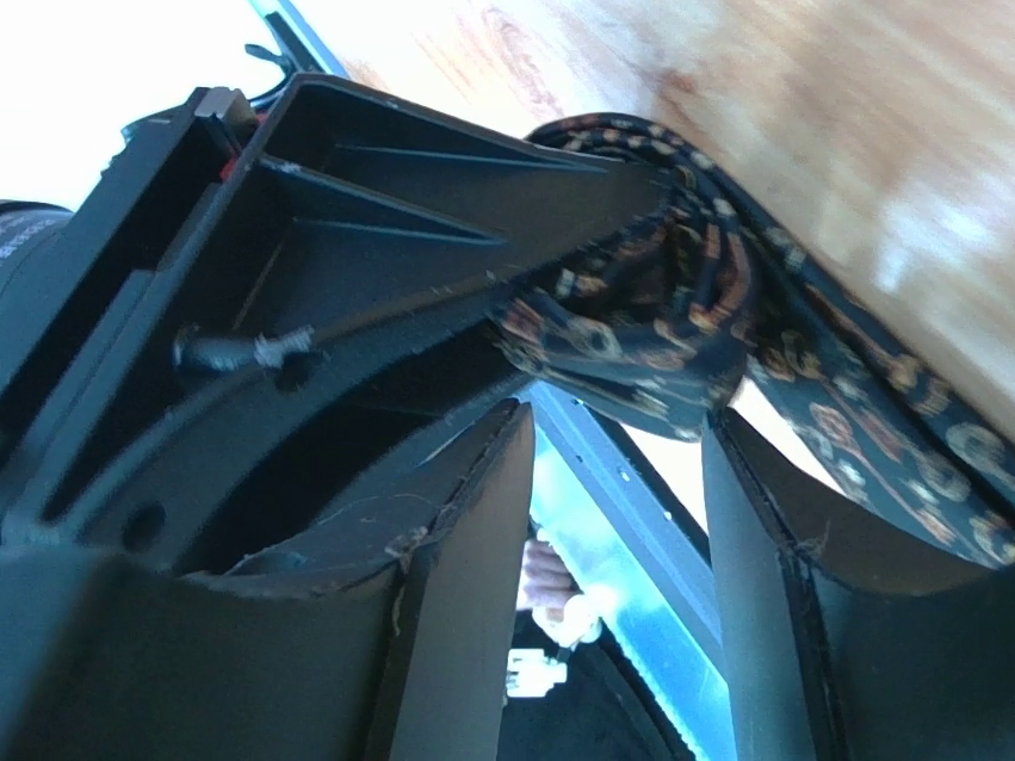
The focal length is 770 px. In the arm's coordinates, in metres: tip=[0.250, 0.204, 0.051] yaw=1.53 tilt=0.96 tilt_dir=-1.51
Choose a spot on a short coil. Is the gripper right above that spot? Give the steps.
Short coil: pixel (633, 322)
Where the gripper would land: (639, 401)
Offset right in the picture ~ -0.009 m
Offset up in the picture ~ 0.013 m
Picture right, in the arm's axes = (cos(yaw), sin(yaw)) = (cos(1.53), sin(1.53)) = (0.041, 0.999)
Picture up, in the arm's axes = (-sin(yaw), cos(yaw)) = (-0.999, 0.041)
Move = offset right * picture right + offset up * picture up = -0.009 * (0.041, 0.999) + 0.013 * (-0.999, 0.041) = (-0.013, -0.008) m
Goal = tip + move = (0.250, 0.204) + (-0.013, -0.008) = (0.237, 0.196) m
Distance to move = sqrt((-0.013)**2 + (-0.008)**2) = 0.015 m
Lined up (within 0.02 m)? 0.015 < 0.02, so yes
